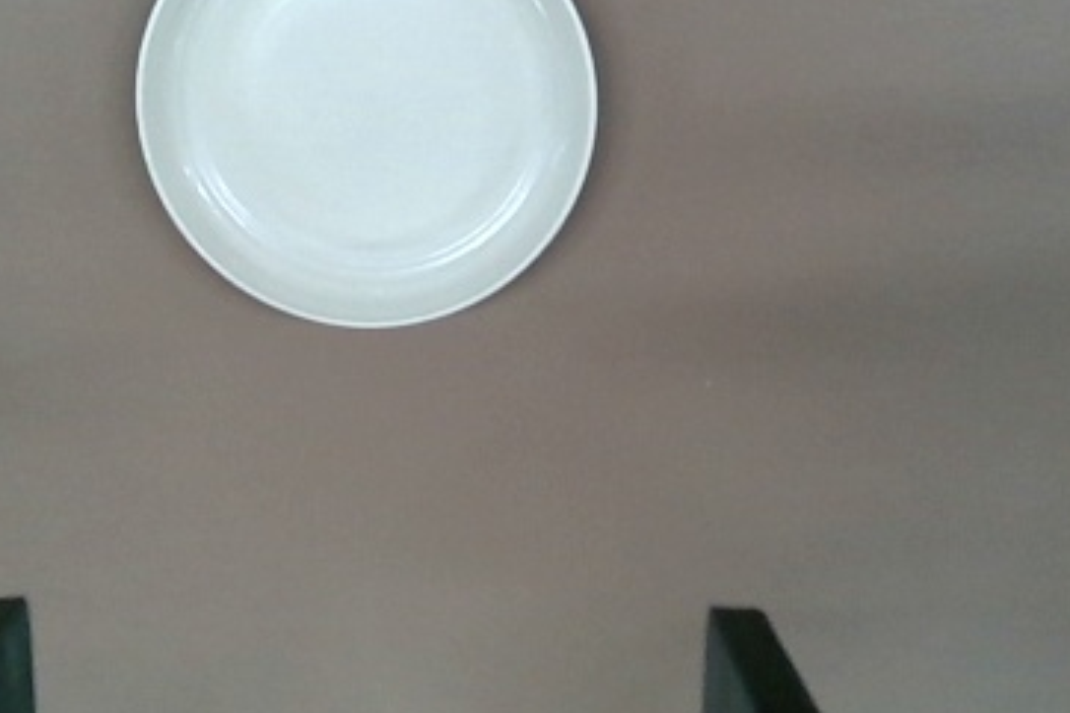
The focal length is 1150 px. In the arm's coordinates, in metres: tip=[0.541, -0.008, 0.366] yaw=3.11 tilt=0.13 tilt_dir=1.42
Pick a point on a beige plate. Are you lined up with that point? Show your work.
Beige plate: pixel (365, 96)
Where the gripper would land: (433, 150)
Gap right in the image: about -0.030 m
Gap up in the image: about 0.025 m
Image right, in the arm's axes = (cos(yaw), sin(yaw)) = (cos(3.11), sin(3.11)) = (-1.000, 0.032)
Image up, in the arm's axes = (-sin(yaw), cos(yaw)) = (-0.032, -1.000)
Move = gap right * image right + gap up * image up = -0.030 * (-1.000, 0.032) + 0.025 * (-0.032, -1.000) = (0.029, -0.026) m
Target = tip + move = (0.541, -0.008) + (0.029, -0.026) = (0.570, -0.034) m
Length of the move = sqrt(0.029^2 + (-0.026)^2) = 0.039 m
Lined up (within 0.02 m)? 0.039 >= 0.02, so no
